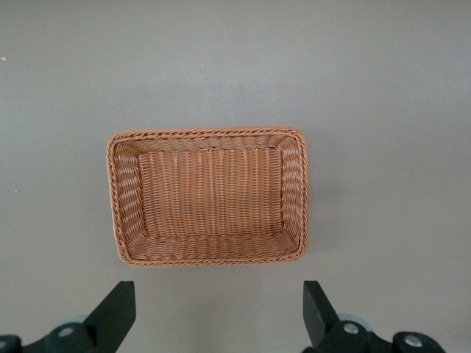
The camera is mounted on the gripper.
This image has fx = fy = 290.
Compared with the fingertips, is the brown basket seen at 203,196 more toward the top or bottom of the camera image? Top.
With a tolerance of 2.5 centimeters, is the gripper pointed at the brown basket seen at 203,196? No.
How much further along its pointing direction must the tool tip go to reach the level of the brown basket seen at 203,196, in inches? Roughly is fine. Approx. 15 inches.
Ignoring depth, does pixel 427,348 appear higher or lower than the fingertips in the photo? Lower.
